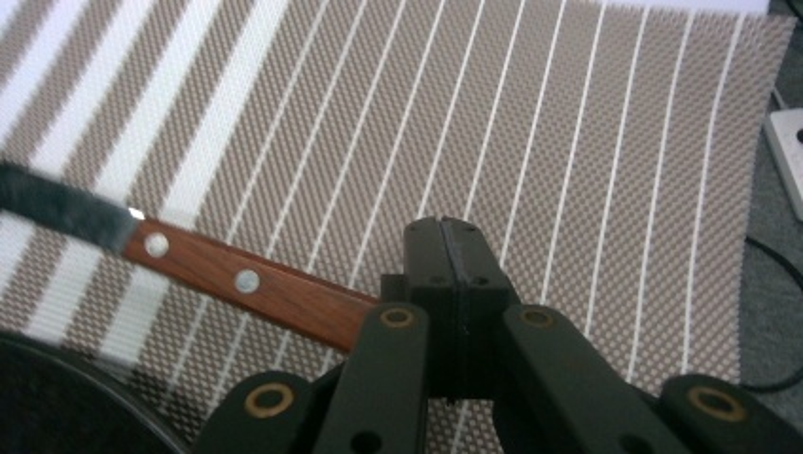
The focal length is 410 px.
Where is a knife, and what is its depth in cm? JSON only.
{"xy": [302, 301], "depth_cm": 10.2}
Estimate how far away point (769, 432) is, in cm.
4.8
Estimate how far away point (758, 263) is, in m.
0.80
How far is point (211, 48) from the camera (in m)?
0.14
